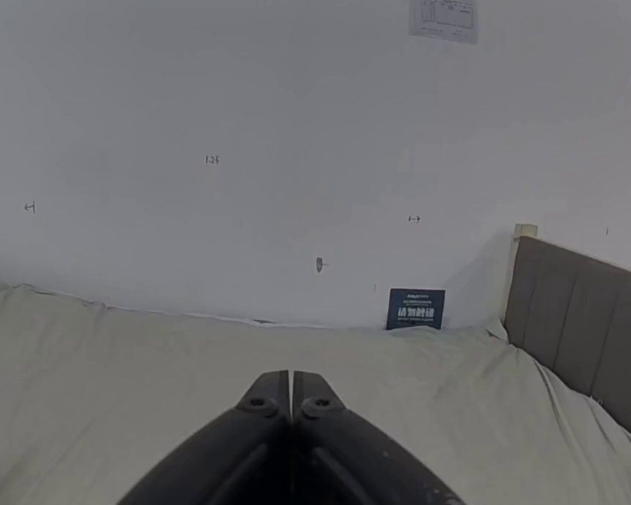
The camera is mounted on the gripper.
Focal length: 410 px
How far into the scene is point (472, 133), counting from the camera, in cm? 115.6 cm
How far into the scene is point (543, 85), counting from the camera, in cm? 112.9 cm
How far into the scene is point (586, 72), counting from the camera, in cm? 112.0 cm
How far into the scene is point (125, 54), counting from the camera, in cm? 108.1 cm
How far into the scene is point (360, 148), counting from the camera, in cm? 115.8 cm
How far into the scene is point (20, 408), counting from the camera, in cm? 57.5 cm
